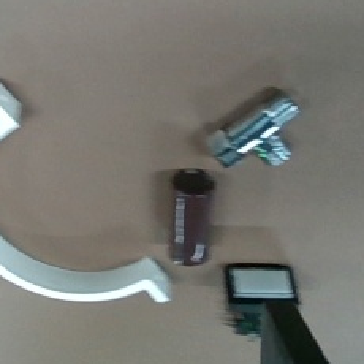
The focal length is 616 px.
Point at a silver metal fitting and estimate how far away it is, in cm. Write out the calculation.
Location: (253, 130)
Edge pixels: (224, 165), (299, 111)
Span in the image = √((299 - 224)² + (165 - 111)²) = 92 px
Physical span ≈ 5.7 cm
Depth = focal length × physical span / span in the image = 616 × 5.7 / 92 = 38.2 cm
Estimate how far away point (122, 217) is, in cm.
43.6
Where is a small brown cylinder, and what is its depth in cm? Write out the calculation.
Location: (192, 219)
Edge pixels: (190, 266), (193, 170)
Span in the image = √((193 - 190)² + (266 - 170)²) = 96 px
Physical span ≈ 6.8 cm
Depth = focal length × physical span / span in the image = 616 × 6.8 / 96 = 43.6 cm
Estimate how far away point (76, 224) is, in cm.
44.1
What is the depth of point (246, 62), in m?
0.38
